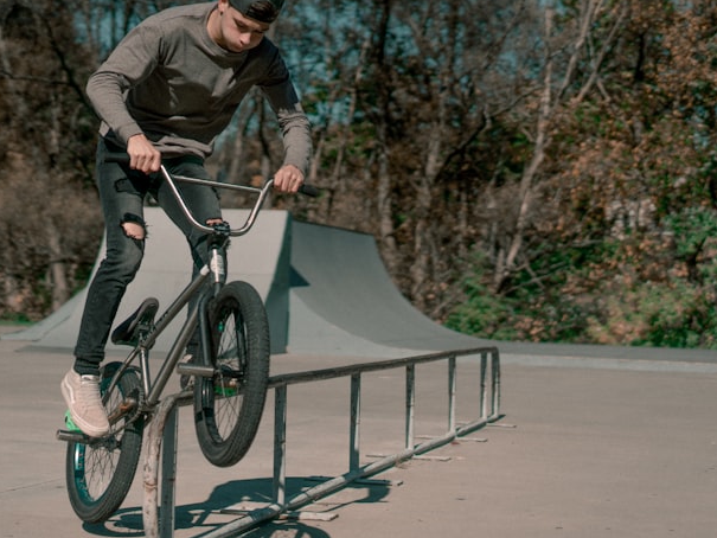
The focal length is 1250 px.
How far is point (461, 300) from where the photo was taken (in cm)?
2499

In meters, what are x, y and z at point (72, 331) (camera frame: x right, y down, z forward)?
(-3.58, 0.78, 15.43)

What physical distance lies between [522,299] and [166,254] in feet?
36.3

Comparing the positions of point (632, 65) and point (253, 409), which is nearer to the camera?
point (253, 409)

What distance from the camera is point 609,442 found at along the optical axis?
7.93 meters

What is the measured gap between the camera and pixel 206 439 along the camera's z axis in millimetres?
4295

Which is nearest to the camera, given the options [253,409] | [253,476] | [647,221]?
[253,409]

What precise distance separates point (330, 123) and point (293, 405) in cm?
1881

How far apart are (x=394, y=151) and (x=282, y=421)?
22.4 metres

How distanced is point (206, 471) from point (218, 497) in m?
0.75

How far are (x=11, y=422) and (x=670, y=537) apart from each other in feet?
14.8

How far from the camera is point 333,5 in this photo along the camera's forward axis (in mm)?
26031

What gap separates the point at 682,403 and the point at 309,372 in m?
6.75

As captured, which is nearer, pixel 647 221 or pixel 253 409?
pixel 253 409

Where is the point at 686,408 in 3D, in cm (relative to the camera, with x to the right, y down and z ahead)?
(271, 115, 1047)

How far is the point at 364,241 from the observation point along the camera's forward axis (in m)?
19.9

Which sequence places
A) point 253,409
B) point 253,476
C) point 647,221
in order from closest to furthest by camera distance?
point 253,409 < point 253,476 < point 647,221

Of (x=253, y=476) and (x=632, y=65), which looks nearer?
(x=253, y=476)

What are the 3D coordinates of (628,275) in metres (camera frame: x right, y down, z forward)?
(4.83, 0.12, 22.65)

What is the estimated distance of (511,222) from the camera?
25024 mm

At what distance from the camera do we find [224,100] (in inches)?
175

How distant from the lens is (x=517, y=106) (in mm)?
25752

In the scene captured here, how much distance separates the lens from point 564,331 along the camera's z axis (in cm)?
2371
